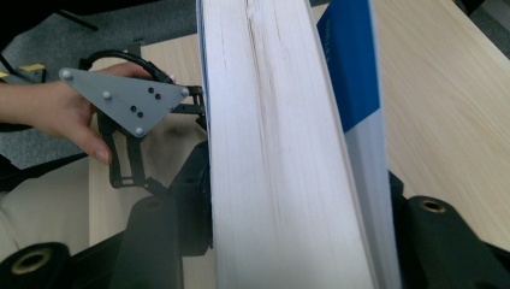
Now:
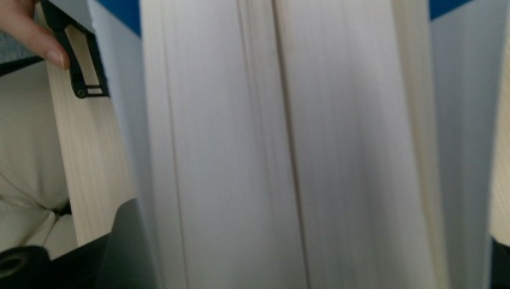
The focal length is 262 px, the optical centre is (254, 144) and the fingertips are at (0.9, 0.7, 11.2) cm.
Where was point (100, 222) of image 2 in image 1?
out of view
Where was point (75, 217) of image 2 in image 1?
out of view
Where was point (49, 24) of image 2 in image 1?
[100, 130]
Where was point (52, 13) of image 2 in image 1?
[103, 121]
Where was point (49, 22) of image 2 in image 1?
[101, 128]
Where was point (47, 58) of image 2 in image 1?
[95, 156]
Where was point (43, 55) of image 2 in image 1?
[93, 154]
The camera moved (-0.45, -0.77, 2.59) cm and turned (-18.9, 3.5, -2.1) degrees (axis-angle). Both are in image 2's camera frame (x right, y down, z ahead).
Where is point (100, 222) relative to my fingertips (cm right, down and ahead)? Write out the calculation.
In image 1: out of view, so can't triangulate
Depth ≈ 26.5 cm
Right of the camera ≈ -15.7 cm
Down from the camera ≈ 8.0 cm
From the fingertips = (right, down, depth) − fingertips = (-15.7, 8.0, 26.5) − (0.9, 0.7, 11.2) = (-16.6, 7.3, 15.3) cm
Would closing now pinch that exact spot? no
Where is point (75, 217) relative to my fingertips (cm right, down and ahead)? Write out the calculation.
In image 1: out of view, so can't triangulate
Depth ≈ 26.5 cm
Right of the camera ≈ -18.3 cm
Down from the camera ≈ 7.5 cm
From the fingertips = (right, down, depth) − fingertips = (-18.3, 7.5, 26.5) − (0.9, 0.7, 11.2) = (-19.2, 6.8, 15.3) cm
Would closing now pinch that exact spot? no
